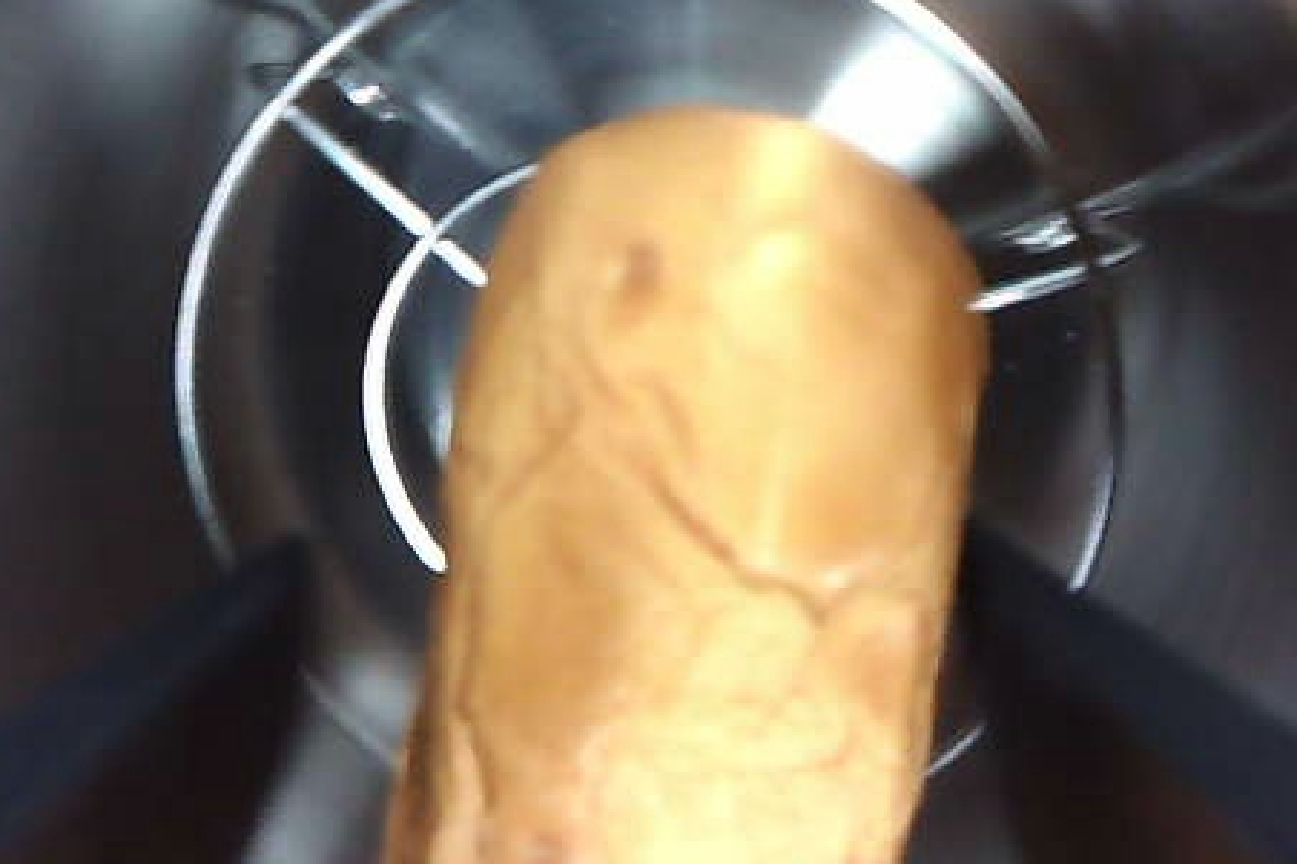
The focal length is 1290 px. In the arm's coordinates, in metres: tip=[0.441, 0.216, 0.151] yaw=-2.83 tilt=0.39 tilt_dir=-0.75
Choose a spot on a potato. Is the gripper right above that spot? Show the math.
Potato: pixel (698, 555)
Where the gripper would land: (641, 573)
Offset right in the picture: about 0.009 m
Offset up in the picture: about 0.008 m
Picture right, in the arm's axes = (cos(yaw), sin(yaw)) = (cos(-2.83), sin(-2.83)) = (-0.952, -0.307)
Picture up, in the arm's axes = (-sin(yaw), cos(yaw)) = (0.307, -0.952)
Move = offset right * picture right + offset up * picture up = 0.009 * (-0.952, -0.307) + 0.008 * (0.307, -0.952) = (-0.006, -0.010) m
Target = tip + move = (0.441, 0.216) + (-0.006, -0.010) = (0.435, 0.206) m
Length of the move = sqrt((-0.006)^2 + (-0.010)^2) = 0.012 m
Lined up (within 0.02 m)? 0.012 < 0.02, so yes
